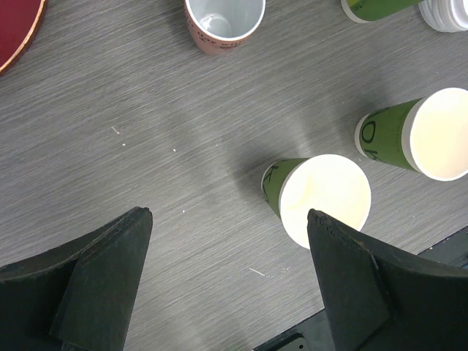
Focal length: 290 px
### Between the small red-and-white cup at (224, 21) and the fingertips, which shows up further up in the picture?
The small red-and-white cup at (224, 21).

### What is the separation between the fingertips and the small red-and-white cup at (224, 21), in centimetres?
25.4 centimetres.

